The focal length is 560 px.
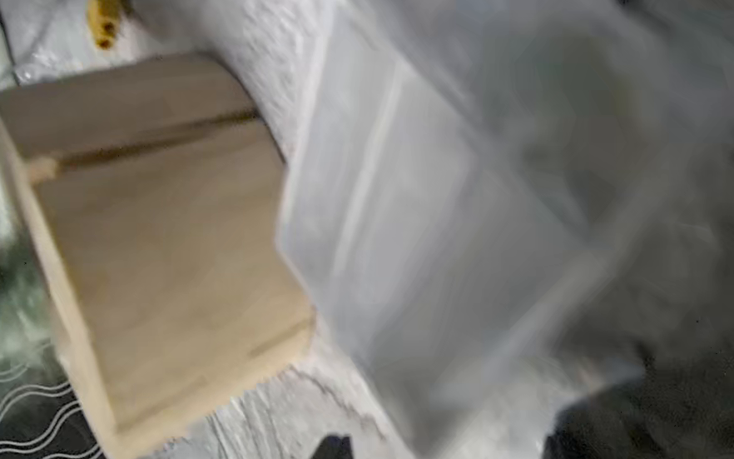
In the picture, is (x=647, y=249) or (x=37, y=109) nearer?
(x=647, y=249)

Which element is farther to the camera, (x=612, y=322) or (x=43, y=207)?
(x=43, y=207)

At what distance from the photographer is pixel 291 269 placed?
0.498ft

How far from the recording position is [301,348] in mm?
165

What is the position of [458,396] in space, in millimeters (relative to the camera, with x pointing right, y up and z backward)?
(18, -29, -108)

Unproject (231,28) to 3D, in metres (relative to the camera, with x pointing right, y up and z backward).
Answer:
(-0.032, 0.046, -0.139)

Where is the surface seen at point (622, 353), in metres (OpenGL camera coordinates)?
(0.036, -0.016, -0.075)

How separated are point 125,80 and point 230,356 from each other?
69 millimetres

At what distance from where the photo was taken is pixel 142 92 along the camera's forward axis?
0.482 ft

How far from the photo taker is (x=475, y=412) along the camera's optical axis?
0.354ft

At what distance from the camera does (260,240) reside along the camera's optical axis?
5.77 inches

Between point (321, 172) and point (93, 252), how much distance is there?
49mm

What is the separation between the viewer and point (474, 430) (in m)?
0.11

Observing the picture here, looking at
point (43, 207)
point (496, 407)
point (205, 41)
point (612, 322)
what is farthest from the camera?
point (205, 41)

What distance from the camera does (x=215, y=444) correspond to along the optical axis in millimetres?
289

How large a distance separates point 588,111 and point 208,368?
11.1 centimetres

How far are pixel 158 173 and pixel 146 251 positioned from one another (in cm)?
1.7

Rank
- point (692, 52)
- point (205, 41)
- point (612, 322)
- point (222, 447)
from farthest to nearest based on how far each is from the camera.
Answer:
point (222, 447)
point (205, 41)
point (612, 322)
point (692, 52)

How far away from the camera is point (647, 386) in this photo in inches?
2.91

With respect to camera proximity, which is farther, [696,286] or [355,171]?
[355,171]

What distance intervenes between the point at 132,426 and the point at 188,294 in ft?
0.10

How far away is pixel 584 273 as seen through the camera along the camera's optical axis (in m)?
0.08

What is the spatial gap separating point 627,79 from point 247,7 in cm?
9.4
